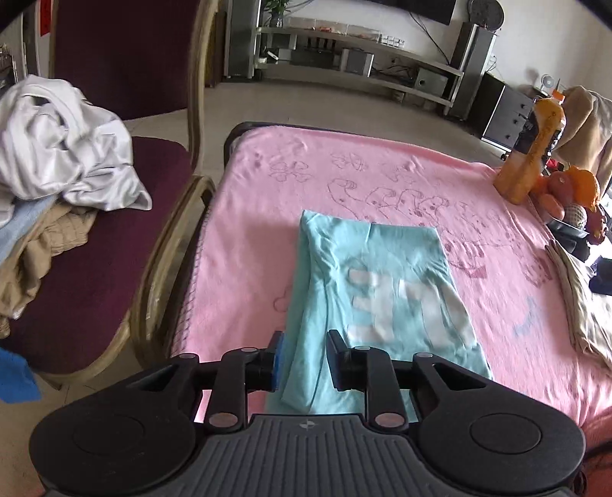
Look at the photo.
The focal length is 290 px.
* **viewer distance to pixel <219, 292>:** 284 millimeters.
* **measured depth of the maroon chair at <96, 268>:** 215 millimeters.
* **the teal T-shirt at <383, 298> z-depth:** 289 millimeters.
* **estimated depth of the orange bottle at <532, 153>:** 419 millimeters.
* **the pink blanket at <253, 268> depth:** 308 millimeters.
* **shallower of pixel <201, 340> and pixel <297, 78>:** Pixel <201, 340>.
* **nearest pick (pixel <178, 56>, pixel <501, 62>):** Pixel <178, 56>.
